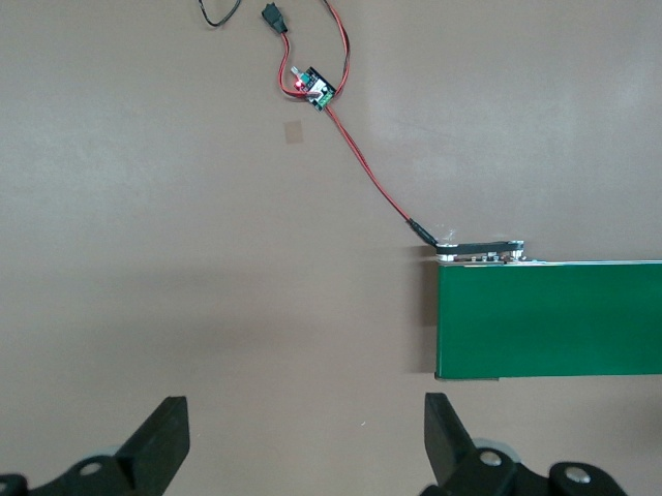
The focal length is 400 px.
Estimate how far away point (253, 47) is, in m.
0.532
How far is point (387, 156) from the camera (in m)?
0.550
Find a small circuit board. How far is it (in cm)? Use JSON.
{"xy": [311, 82], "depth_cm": 52.9}
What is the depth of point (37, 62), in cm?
53.5
